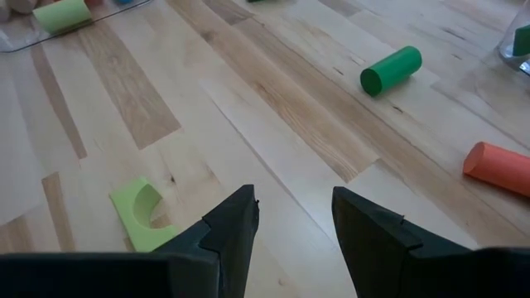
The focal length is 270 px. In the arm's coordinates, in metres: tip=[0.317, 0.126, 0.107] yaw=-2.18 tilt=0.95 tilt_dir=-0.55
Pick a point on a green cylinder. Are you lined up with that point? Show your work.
Green cylinder: at (390, 69)
Spot straight below the gripper: (294, 257)
Gap right in the image ≈ 0.103 m
Gap up in the image ≈ 0.172 m
Image right, in the arm's axes = (cos(yaw), sin(yaw)) = (cos(-2.18), sin(-2.18)) = (-0.572, -0.820)
Image up, in the arm's axes = (-sin(yaw), cos(yaw)) = (0.820, -0.572)
Move = gap right × image right + gap up × image up = 0.103 × (-0.572, -0.820) + 0.172 × (0.820, -0.572) = (0.082, -0.183) m
Goal = tip + move = (0.317, 0.126) + (0.082, -0.183) = (0.399, -0.057) m
Length of the move = √(0.082² + (-0.183)²) = 0.201 m
Lined up (within 0.02 m)? 0.201 ≥ 0.02, so no
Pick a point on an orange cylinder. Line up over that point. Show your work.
Orange cylinder: at (499, 168)
Spot straight below the gripper: (294, 257)
Gap right in the image ≈ 0.162 m
Gap up in the image ≈ 0.059 m
Image right, in the arm's axes = (cos(yaw), sin(yaw)) = (cos(-2.18), sin(-2.18)) = (-0.572, -0.820)
Image up, in the arm's axes = (-sin(yaw), cos(yaw)) = (0.820, -0.572)
Move = gap right × image right + gap up × image up = 0.162 × (-0.572, -0.820) + 0.059 × (0.820, -0.572) = (-0.044, -0.167) m
Goal = tip + move = (0.317, 0.126) + (-0.044, -0.167) = (0.273, -0.041) m
Length of the move = √((-0.044)² + (-0.167)²) = 0.173 m
Lined up before the move (within 0.02 m)? 0.173 ≥ 0.02, so no
